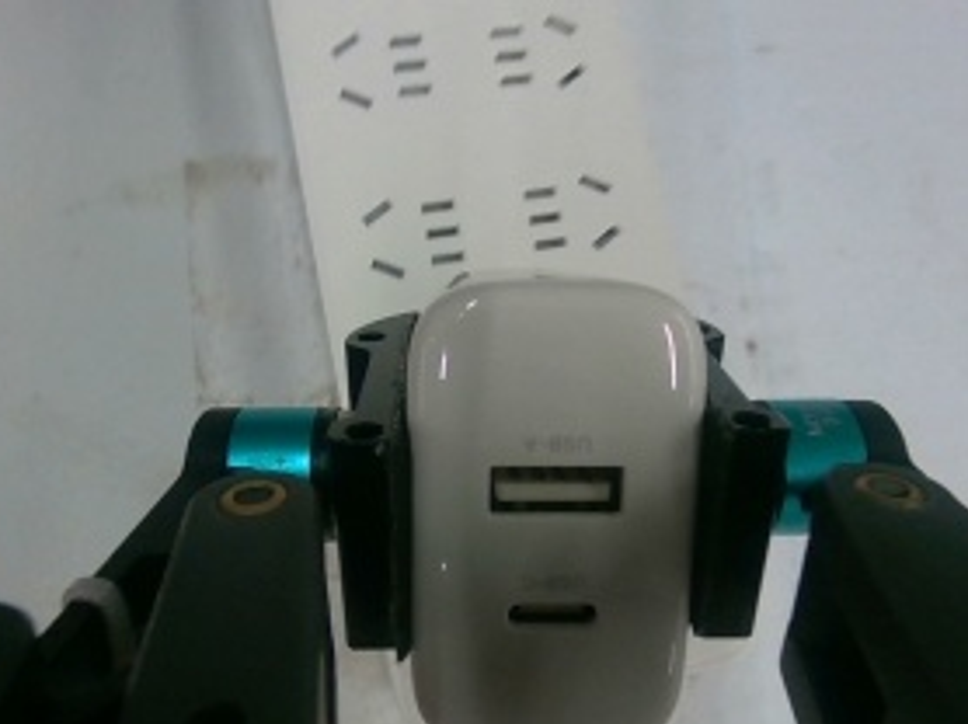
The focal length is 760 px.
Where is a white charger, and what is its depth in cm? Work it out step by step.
Pixel: (555, 391)
Endpoints: (416, 515), (691, 515)
Apparent size = 691 - 416 = 275 px
Actual size ≈ 3.3 cm
Depth = focal length · actual size / apparent size = 760 · 3.3 / 275 = 9.1 cm
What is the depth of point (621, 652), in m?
0.095
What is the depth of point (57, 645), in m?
0.065
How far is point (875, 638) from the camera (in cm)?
6.3
